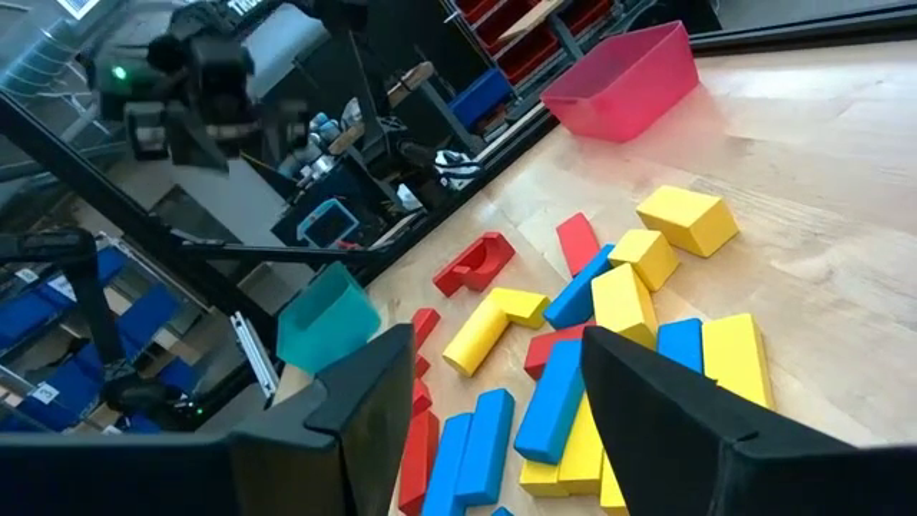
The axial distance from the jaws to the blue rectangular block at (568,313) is 206 mm.
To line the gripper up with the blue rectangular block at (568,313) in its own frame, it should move 67 mm to the right and 98 mm down.
